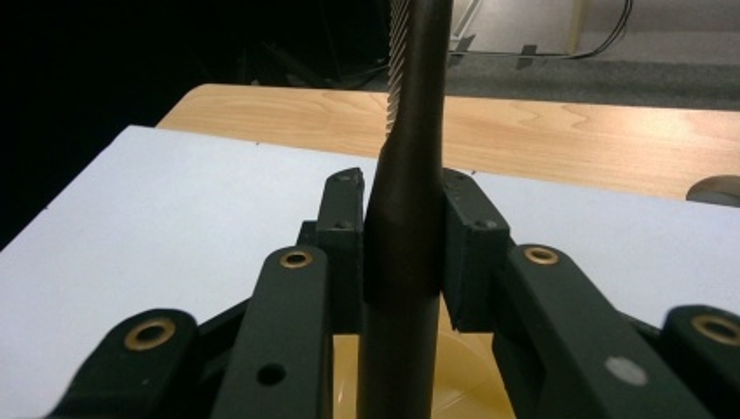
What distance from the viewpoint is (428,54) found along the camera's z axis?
89 mm

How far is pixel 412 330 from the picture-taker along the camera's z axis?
0.093 m

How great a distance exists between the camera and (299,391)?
0.157 feet

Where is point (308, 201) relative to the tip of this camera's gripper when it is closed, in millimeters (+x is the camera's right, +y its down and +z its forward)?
(-56, -12, 181)

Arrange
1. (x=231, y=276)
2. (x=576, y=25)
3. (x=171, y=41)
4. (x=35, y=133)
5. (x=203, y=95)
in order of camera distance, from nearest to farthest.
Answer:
(x=231, y=276) → (x=203, y=95) → (x=35, y=133) → (x=171, y=41) → (x=576, y=25)

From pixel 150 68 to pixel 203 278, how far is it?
90.0 cm

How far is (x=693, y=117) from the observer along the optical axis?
10.67 inches

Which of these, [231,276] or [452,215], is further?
[231,276]

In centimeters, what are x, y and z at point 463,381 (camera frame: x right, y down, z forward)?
(4.7, 8.6, 18.8)

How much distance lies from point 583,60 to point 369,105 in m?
1.259

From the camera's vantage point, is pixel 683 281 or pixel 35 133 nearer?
pixel 683 281

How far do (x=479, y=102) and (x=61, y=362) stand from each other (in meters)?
0.380

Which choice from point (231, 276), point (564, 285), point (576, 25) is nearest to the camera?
point (564, 285)

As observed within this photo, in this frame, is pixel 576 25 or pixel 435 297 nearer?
pixel 435 297

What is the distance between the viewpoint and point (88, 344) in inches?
10.45

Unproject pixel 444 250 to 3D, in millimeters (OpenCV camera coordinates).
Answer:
(18, 10, 92)

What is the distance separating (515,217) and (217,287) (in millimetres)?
207

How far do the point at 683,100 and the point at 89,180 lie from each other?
1.432m

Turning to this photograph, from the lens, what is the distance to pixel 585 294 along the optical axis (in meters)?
0.065

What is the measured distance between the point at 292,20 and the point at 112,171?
105.6cm

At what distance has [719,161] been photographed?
24.7cm

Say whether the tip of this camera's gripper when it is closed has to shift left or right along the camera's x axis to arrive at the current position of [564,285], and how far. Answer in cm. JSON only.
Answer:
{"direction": "right", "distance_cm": 2.6}

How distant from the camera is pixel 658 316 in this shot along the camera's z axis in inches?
7.27

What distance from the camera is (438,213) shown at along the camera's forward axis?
0.092 metres

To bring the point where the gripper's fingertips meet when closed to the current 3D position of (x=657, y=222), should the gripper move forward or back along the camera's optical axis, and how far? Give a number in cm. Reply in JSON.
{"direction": "forward", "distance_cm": 10.0}

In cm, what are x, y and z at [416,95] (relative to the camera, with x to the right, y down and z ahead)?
(1.1, -2.7, 8.9)

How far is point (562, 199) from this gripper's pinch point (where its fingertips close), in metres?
0.167
